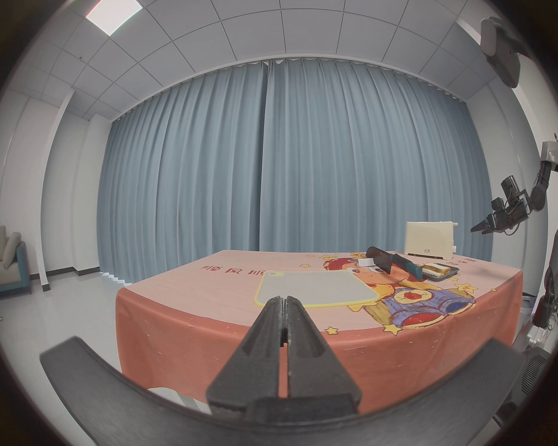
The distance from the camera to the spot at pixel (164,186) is 1383 millimeters.
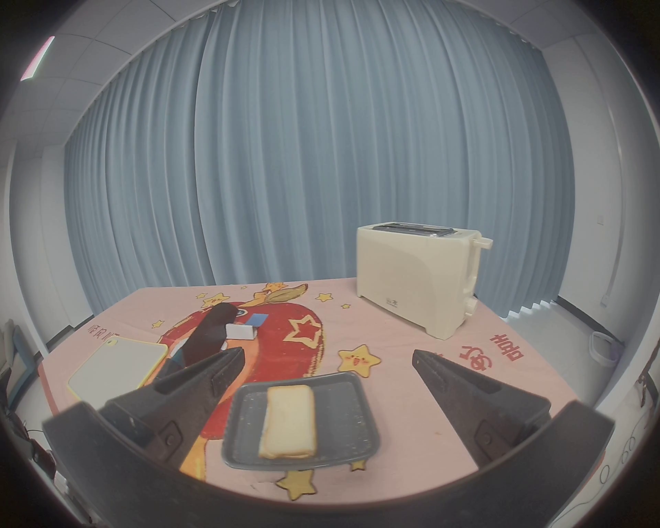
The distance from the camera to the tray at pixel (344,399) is 178 millimeters.
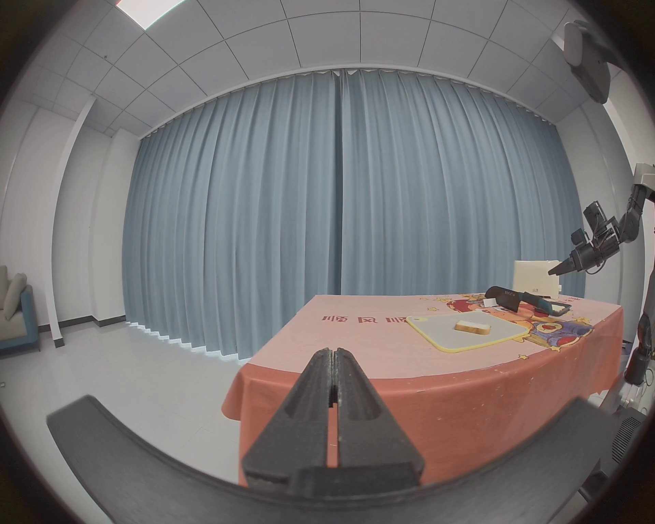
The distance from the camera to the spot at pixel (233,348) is 1360 millimeters.
